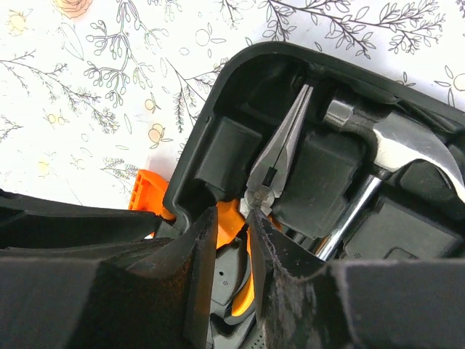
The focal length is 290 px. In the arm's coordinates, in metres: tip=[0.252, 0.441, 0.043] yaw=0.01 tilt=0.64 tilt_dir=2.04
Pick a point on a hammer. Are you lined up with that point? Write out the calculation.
Hammer: pixel (399, 141)
Going straight down, the gripper lands at: (237, 208)
Gap right in the picture ≈ 0.073 m
Gap up in the picture ≈ 0.040 m
Picture right, in the arm's axes = (cos(yaw), sin(yaw)) = (cos(0.01), sin(0.01)) = (1.000, 0.010)
Picture up, in the arm's axes = (-sin(yaw), cos(yaw)) = (-0.010, 1.000)
Move = gap right × picture right + gap up × picture up = 0.073 × (1.000, 0.010) + 0.040 × (-0.010, 1.000) = (0.073, 0.041) m
New position = tip + move = (0.252, 0.441) + (0.073, 0.041) = (0.325, 0.482) m
Length of the move = √(0.073² + 0.041²) = 0.084 m
Lined up (within 0.02 m)? 0.084 ≥ 0.02, so no
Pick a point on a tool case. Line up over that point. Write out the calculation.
Tool case: pixel (412, 219)
Going straight down, the gripper lands at: (237, 208)
Gap right in the picture ≈ 0.084 m
Gap up in the picture ≈ 0.004 m
Picture right, in the arm's axes = (cos(yaw), sin(yaw)) = (cos(0.01), sin(0.01)) = (1.000, 0.010)
Picture up, in the arm's axes = (-sin(yaw), cos(yaw)) = (-0.010, 1.000)
Move = gap right × picture right + gap up × picture up = 0.084 × (1.000, 0.010) + 0.004 × (-0.010, 1.000) = (0.084, 0.005) m
New position = tip + move = (0.252, 0.441) + (0.084, 0.005) = (0.336, 0.446) m
Length of the move = √(0.084² + 0.005²) = 0.084 m
Lined up to begin with (within 0.02 m)? 0.084 ≥ 0.02, so no
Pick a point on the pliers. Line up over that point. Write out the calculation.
Pliers: pixel (270, 170)
Going straight down, the gripper lands at: (237, 208)
Gap right in the picture ≈ 0.016 m
Gap up in the picture ≈ 0.023 m
Picture right, in the arm's axes = (cos(yaw), sin(yaw)) = (cos(0.01), sin(0.01)) = (1.000, 0.010)
Picture up, in the arm's axes = (-sin(yaw), cos(yaw)) = (-0.010, 1.000)
Move = gap right × picture right + gap up × picture up = 0.016 × (1.000, 0.010) + 0.023 × (-0.010, 1.000) = (0.016, 0.023) m
New position = tip + move = (0.252, 0.441) + (0.016, 0.023) = (0.268, 0.464) m
Length of the move = √(0.016² + 0.023²) = 0.028 m
Lined up to begin with (within 0.02 m)? 0.028 ≥ 0.02, so no
